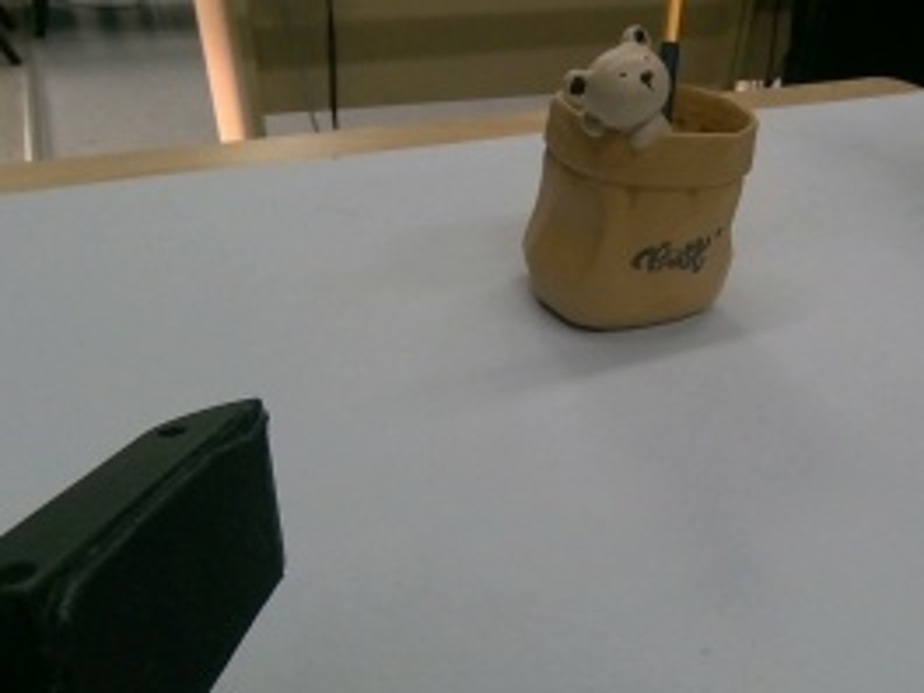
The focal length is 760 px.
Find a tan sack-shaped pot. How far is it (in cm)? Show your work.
Position in the image: (628, 243)
Edge pixels: (541, 189), (730, 225)
Size in pixels = √((730 − 541)² + (225 − 189)²) = 192 px
Real size ≈ 7.3 cm
Distance from the camera = focal length × real size ÷ size in pixels = 760 × 7.3 ÷ 192 = 28.9 cm
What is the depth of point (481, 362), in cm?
27.5
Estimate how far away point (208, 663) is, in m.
0.076
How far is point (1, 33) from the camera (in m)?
2.684
